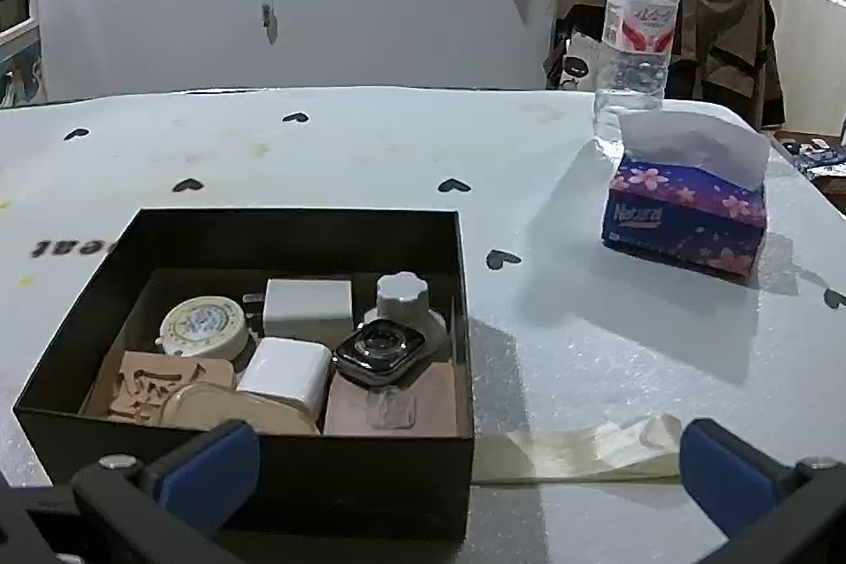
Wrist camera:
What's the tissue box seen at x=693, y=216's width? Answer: I'd say 6.8 centimetres.
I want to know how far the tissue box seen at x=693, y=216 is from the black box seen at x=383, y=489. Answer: 29.8 centimetres
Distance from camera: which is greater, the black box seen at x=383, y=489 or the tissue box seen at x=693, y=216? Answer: The tissue box, by depth.
